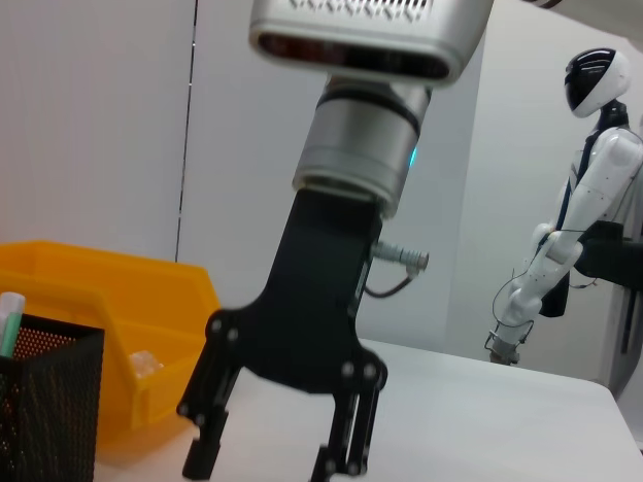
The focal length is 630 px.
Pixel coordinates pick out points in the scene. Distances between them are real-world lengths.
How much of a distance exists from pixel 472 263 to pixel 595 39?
93.0cm

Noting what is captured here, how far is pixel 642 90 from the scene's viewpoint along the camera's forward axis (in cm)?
232.3

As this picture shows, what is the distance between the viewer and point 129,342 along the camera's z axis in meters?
0.569

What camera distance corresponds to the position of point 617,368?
1.941 m

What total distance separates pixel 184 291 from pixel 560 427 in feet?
1.218

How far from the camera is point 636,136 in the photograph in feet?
5.877

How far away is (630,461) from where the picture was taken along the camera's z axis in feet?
1.759

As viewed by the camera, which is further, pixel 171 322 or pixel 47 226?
pixel 47 226

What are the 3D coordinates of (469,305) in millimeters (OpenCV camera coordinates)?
(588, 257, 2505)

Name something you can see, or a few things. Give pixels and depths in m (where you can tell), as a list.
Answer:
- pale stick (5, 320)
- yellow bin (127, 305): 0.570 m
- pen holder (44, 407): 0.327 m

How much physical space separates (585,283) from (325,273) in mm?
2352

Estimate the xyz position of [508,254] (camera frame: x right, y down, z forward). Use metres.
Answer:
(0.726, 0.054, 2.454)

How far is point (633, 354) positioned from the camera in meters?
1.895

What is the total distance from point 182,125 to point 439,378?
499 mm

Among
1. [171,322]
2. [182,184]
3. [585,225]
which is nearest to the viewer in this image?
[171,322]

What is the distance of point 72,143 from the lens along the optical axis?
26.96 inches

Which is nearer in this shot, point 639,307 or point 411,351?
point 411,351

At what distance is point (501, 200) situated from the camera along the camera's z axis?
8.005ft
